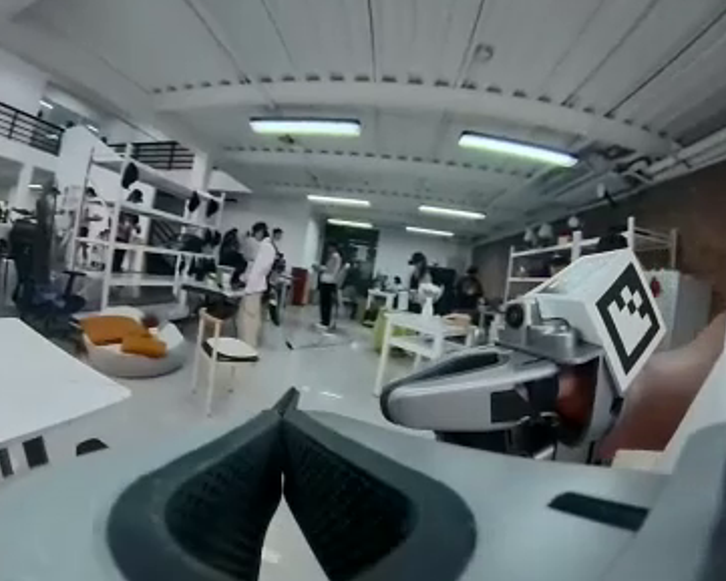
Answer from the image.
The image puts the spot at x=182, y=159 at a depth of 4.06m.
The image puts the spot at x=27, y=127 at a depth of 2.06m.
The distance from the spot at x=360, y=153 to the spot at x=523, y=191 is 2.52m.
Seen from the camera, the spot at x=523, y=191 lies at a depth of 4.43m.
